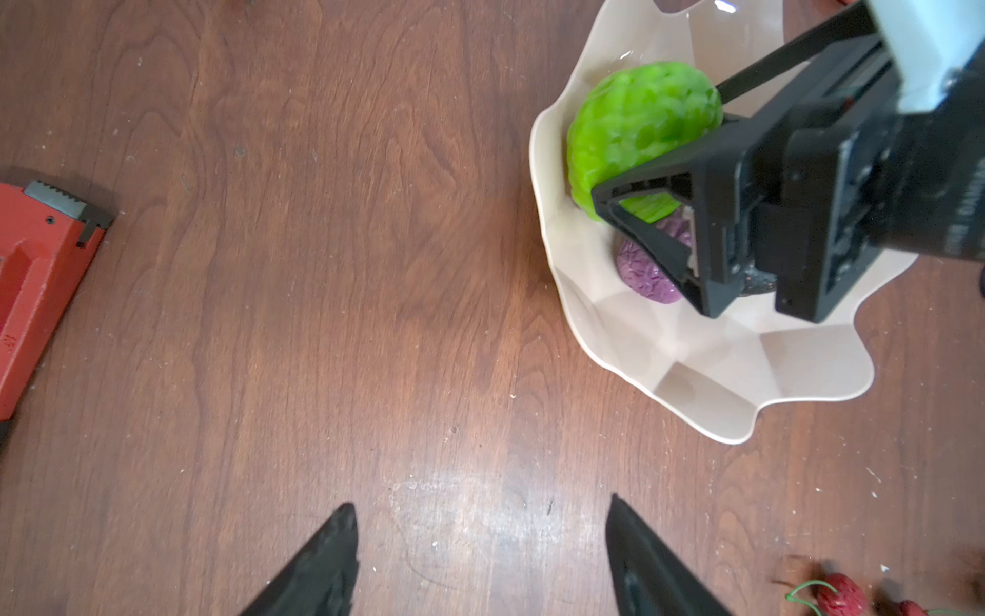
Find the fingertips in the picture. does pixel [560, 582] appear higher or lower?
Pixel [560, 582] is lower in the picture.
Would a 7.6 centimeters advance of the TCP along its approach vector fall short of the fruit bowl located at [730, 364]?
Yes
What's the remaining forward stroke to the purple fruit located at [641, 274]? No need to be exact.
15 centimeters along the approach axis.
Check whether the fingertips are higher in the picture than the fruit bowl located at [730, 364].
No.
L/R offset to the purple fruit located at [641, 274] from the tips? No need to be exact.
About 10 centimeters to the right, I think.
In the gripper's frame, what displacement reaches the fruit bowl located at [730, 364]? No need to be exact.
It's 16 centimeters to the right, 4 centimeters down and 13 centimeters forward.
